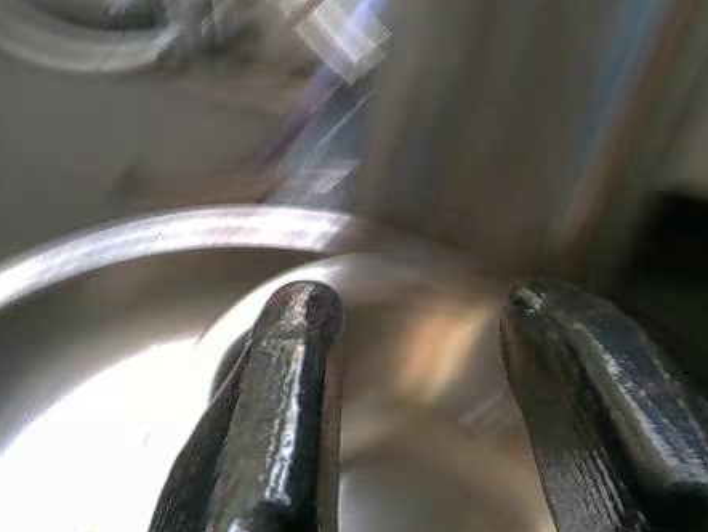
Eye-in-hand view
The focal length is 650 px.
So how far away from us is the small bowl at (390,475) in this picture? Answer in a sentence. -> I'd say 169 mm.
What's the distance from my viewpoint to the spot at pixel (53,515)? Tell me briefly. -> Depth: 157 mm.
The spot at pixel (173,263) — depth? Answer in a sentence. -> I'd estimate 191 mm.
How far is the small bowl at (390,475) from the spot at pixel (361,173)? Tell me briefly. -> About 124 mm apart.
